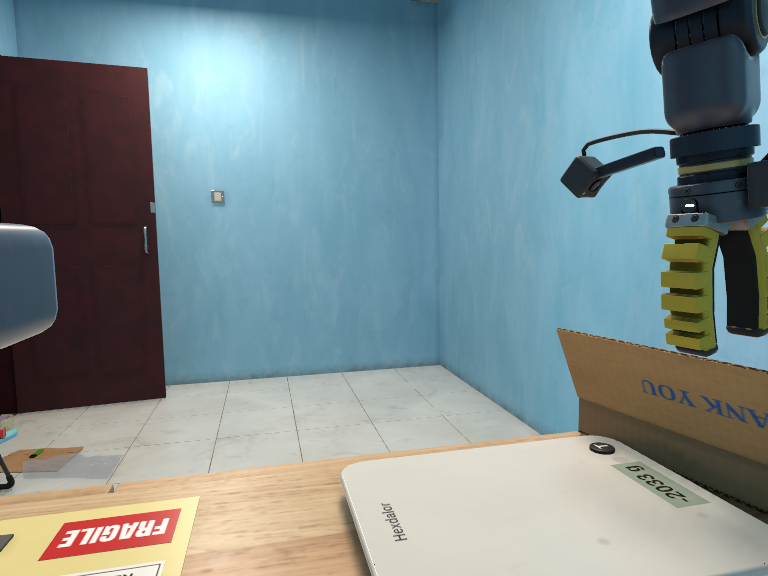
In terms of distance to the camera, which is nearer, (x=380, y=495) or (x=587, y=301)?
(x=380, y=495)

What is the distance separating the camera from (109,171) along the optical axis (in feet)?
10.01

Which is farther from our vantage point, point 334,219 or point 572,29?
point 334,219

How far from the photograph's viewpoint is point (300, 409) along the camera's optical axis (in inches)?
118.65

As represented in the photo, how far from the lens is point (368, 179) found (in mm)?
3769

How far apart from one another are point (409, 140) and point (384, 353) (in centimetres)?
160.3

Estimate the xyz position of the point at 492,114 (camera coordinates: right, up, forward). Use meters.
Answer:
(0.624, 0.997, 2.961)

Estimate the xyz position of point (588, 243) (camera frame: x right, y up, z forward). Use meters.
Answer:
(0.848, 0.184, 2.135)

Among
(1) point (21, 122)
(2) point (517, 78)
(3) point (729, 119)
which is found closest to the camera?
(3) point (729, 119)

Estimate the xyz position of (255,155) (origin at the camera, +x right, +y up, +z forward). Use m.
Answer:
(-0.891, 0.919, 3.574)

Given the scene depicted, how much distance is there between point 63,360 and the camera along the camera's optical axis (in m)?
3.05

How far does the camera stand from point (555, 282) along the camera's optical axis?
2.39 metres

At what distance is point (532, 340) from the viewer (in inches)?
102.92

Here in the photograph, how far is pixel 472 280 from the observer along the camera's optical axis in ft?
10.95

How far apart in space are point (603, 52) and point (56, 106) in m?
2.88

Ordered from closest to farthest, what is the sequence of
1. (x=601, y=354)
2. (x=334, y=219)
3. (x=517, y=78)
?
(x=601, y=354) → (x=517, y=78) → (x=334, y=219)

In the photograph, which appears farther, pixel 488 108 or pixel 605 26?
pixel 488 108

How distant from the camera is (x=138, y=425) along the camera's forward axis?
2794 millimetres

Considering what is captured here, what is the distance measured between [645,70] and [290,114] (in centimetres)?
243.9

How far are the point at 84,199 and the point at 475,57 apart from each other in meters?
2.49

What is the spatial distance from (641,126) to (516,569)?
1914 mm

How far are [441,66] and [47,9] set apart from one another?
8.450 feet

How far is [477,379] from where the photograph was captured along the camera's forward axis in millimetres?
3318
